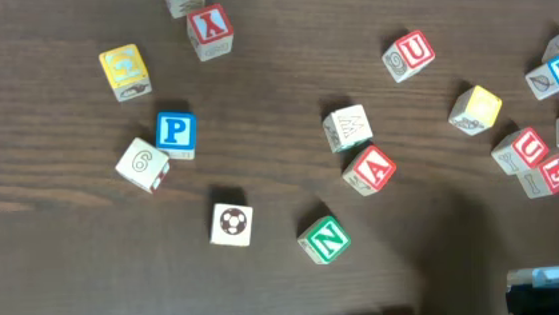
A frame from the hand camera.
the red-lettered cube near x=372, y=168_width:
3.9 cm.
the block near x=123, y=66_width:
2.9 cm.
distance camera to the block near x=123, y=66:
33.9 cm.
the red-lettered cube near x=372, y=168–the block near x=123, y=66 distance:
21.8 cm.
